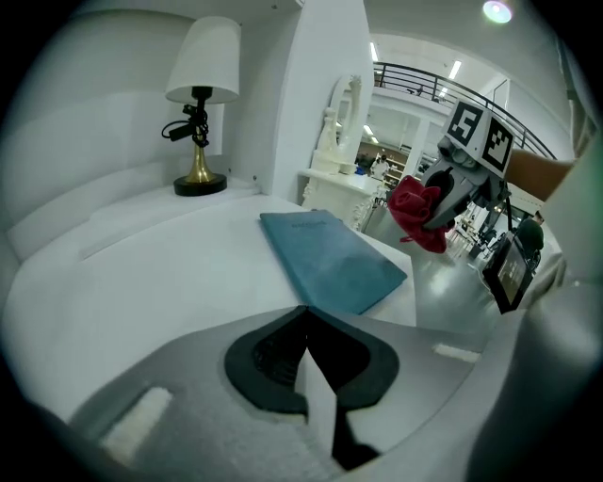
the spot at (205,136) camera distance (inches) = 9.4
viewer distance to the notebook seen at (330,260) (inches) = 7.0
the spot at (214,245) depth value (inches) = 6.8
